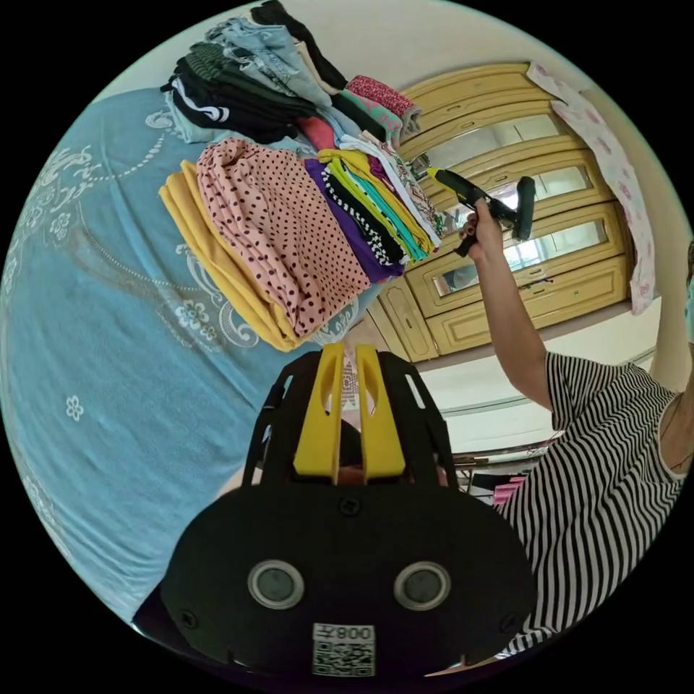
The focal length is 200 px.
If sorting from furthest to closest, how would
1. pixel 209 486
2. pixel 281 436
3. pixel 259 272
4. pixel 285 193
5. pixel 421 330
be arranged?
1. pixel 421 330
2. pixel 285 193
3. pixel 259 272
4. pixel 209 486
5. pixel 281 436

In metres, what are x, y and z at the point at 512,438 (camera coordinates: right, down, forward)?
(2.171, 1.157, 2.062)

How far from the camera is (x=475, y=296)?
1.634 metres

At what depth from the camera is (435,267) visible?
164.0 centimetres

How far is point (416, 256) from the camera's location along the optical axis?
0.608 meters

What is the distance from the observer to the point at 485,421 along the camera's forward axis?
2103 mm

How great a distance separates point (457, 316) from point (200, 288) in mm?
2012

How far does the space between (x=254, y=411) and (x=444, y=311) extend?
1925 millimetres

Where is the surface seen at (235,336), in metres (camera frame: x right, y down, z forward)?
(-0.189, -0.026, 0.302)

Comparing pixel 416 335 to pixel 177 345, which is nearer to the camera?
pixel 177 345

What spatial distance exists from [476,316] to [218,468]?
2.113 meters

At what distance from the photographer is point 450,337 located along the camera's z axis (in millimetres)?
1941

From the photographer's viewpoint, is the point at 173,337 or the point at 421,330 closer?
the point at 173,337

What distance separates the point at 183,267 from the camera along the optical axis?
0.251 m

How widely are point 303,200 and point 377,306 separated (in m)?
1.627

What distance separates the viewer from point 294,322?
329mm

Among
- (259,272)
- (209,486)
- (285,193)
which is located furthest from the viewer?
(285,193)

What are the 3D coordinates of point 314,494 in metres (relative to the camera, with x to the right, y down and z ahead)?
(-0.010, 0.041, 0.049)

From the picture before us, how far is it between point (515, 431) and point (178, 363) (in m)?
3.129

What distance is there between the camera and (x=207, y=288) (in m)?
0.281

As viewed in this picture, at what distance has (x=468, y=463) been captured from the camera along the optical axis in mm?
1125

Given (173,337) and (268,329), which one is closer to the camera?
(173,337)

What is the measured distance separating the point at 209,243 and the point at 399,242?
55.8cm
